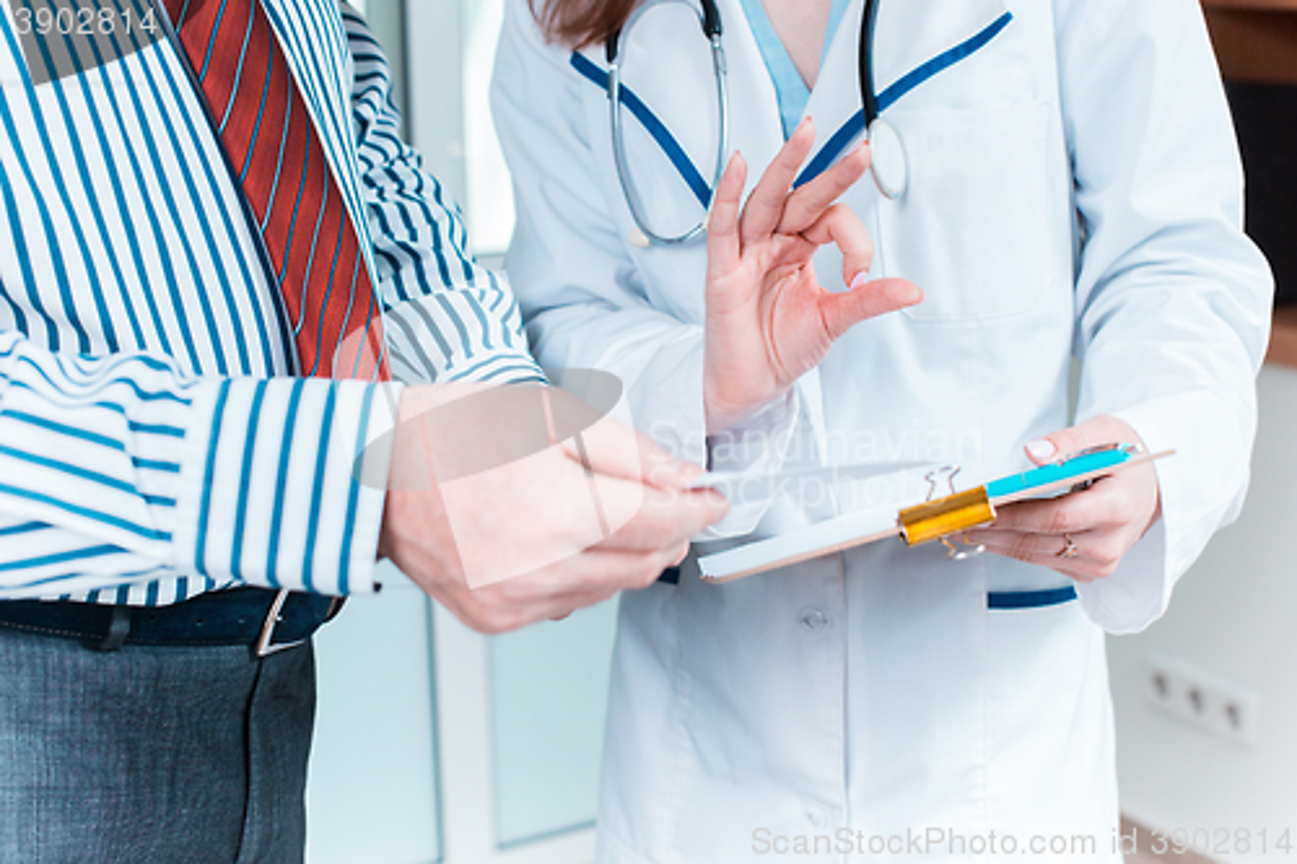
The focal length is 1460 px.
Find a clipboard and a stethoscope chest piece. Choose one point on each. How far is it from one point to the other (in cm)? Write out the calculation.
Clipboard: at (927, 512), depth ≈ 76.4 cm
Stethoscope chest piece: at (888, 159), depth ≈ 91.9 cm
Gap across the image ≈ 21.4 cm
Depth gap = 91.9 - 76.4 = 15.5 cm
Distance = √(gap across the image² + depth gap²) = √(21.4² + 15.5²) = 26.4 cm
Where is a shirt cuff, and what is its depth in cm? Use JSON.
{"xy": [286, 483], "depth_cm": 66.3}
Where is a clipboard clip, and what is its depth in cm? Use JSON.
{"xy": [948, 515], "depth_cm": 76.6}
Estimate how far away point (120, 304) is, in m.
0.743
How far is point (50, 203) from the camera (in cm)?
72.3
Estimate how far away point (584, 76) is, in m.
1.040
